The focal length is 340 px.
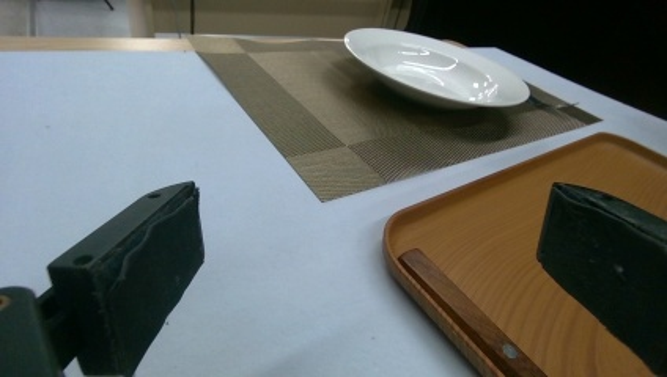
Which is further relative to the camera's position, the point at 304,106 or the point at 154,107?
the point at 304,106

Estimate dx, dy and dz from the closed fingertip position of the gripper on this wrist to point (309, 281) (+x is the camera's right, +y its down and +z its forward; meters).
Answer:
(-0.022, 0.045, 0.058)

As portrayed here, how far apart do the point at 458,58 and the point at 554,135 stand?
15.6 cm

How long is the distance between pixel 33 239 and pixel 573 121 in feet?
1.761

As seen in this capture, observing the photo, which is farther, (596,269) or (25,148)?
(25,148)

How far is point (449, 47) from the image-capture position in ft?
1.528

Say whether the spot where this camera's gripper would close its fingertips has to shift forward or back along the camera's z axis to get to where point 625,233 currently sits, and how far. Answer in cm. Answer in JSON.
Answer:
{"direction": "back", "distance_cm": 4.3}

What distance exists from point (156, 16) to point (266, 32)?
480mm

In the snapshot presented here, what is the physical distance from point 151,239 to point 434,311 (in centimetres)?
12.7

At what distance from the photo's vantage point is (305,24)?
1705 mm

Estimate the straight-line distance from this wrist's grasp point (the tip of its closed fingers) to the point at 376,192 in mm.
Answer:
127

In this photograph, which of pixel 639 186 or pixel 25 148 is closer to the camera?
pixel 25 148

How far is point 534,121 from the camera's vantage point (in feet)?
1.334

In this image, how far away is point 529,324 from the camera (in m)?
0.171

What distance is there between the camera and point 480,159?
305mm

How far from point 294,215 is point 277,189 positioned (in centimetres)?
2.5

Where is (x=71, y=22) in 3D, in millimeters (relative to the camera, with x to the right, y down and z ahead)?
(-1680, -1067, 2175)

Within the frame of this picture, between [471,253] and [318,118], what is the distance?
171 millimetres

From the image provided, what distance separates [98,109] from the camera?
24.9 cm

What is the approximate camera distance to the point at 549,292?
19.0 centimetres

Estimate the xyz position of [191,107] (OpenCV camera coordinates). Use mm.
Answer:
(-115, -66, 276)

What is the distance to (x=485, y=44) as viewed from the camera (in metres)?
1.331

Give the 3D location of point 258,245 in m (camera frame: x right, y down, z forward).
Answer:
(-0.040, 0.030, 0.182)

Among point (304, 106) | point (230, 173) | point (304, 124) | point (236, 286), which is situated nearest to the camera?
point (236, 286)

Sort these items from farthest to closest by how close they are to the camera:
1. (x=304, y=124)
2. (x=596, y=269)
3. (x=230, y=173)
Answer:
(x=304, y=124) > (x=230, y=173) > (x=596, y=269)

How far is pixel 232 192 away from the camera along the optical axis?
0.208 m

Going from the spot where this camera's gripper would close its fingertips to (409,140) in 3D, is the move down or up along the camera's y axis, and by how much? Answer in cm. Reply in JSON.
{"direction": "up", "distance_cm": 4.5}
